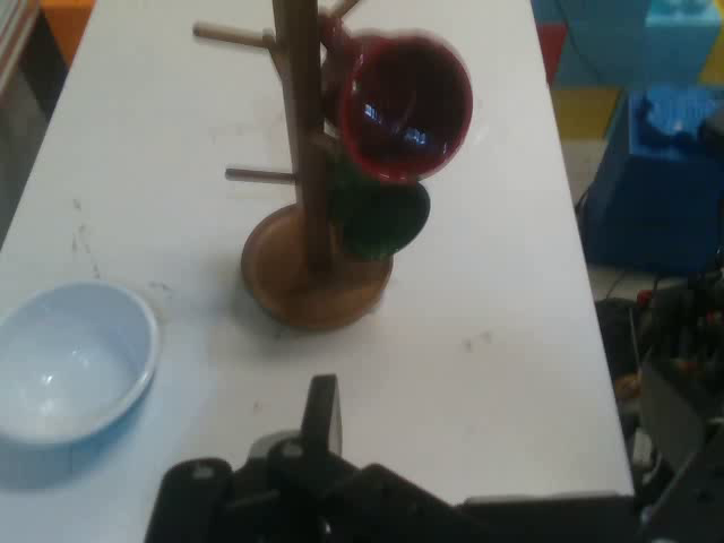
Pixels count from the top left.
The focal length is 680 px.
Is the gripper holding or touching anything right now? No, the gripper doesn't appear to be holding or touching anything.
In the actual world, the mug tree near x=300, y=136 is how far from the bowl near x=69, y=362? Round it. Looks like 30 cm.
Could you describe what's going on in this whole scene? A white table holds a wooden stand with a red mug and a green mug hanging on it, and a pale bowl sits off to the left. Black gripper parts show along the bottom edge. Beyond the table on the right there are blue, yellow and red surfaces and some dark clutter.
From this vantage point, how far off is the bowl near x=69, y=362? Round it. 62 cm from the camera.
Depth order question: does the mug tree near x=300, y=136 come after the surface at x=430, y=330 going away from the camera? No
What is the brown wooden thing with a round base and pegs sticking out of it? It is a wooden mug tree, a stand for hanging mugs.
